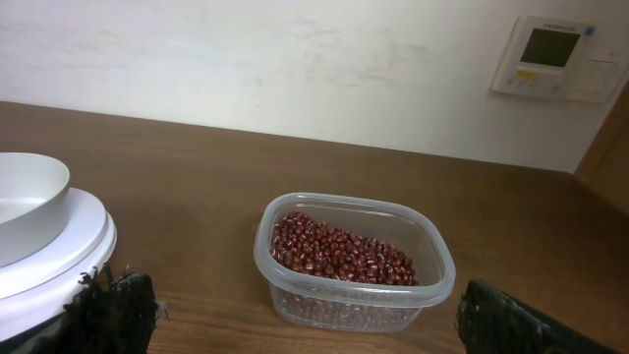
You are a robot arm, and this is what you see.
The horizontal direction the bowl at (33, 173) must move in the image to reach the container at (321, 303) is right.
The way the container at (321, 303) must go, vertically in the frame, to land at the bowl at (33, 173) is up.
